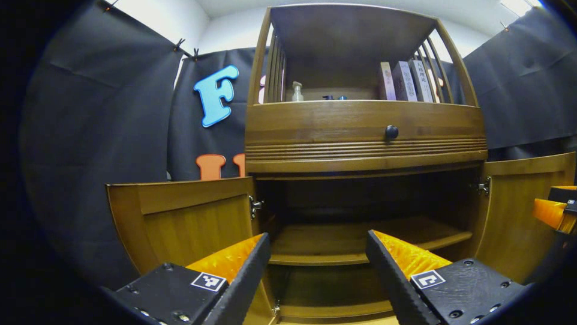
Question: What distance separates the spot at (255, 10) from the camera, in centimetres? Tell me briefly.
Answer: 130.3 cm from the camera.

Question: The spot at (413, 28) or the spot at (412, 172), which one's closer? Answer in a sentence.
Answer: Pretty sure it's the spot at (412, 172).

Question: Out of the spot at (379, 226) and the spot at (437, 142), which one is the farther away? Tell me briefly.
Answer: The spot at (379, 226).

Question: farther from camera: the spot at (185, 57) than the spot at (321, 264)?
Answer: Yep

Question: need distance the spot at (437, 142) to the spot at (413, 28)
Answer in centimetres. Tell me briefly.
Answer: Straight line: 53.9 cm.

